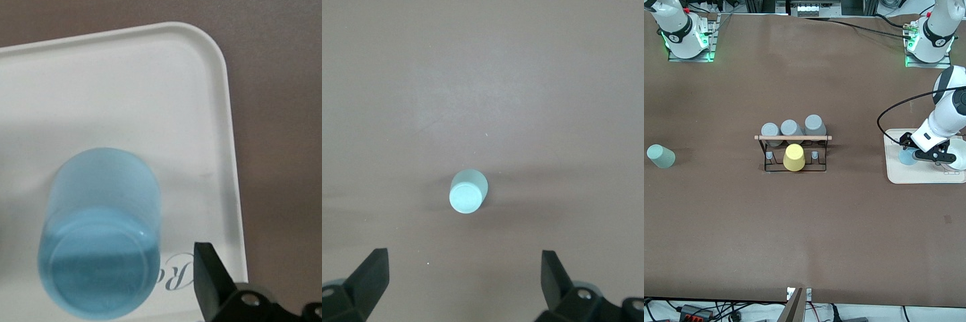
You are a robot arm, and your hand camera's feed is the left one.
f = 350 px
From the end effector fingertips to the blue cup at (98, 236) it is 23 mm.
